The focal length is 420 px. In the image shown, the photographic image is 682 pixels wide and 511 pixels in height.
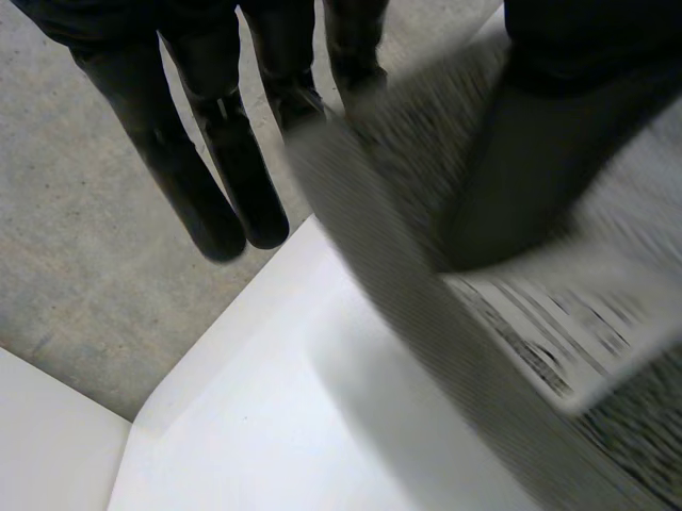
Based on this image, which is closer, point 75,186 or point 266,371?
point 266,371

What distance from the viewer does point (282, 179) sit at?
536 mm

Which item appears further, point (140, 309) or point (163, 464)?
point (140, 309)

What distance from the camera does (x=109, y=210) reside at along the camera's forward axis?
481 millimetres

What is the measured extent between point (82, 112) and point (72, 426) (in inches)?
13.39

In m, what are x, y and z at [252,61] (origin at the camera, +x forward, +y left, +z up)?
(0.497, 0.108, 0.237)

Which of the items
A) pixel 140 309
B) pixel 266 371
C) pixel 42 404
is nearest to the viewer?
pixel 266 371

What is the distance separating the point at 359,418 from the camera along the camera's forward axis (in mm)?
223

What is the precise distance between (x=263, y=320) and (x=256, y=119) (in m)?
0.252

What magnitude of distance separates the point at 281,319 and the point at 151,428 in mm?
205

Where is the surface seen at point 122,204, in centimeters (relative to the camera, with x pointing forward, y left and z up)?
(48.4, 25.6, 6.3)

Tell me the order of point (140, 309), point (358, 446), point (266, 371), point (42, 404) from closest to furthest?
point (358, 446), point (266, 371), point (42, 404), point (140, 309)

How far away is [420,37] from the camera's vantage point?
0.556 meters

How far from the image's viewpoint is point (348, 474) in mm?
201

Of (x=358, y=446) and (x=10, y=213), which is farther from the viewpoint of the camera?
(x=10, y=213)

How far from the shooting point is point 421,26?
1.814 ft

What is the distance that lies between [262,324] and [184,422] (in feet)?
0.384

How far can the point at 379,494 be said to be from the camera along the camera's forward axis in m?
0.180

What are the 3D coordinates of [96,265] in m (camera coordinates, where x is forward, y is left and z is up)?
(0.488, 0.288, -0.008)

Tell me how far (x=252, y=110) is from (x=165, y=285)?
9.48 inches

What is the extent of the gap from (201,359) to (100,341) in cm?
13.4

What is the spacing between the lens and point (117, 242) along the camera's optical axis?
49.0 cm

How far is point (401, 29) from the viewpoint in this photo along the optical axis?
1.791 ft
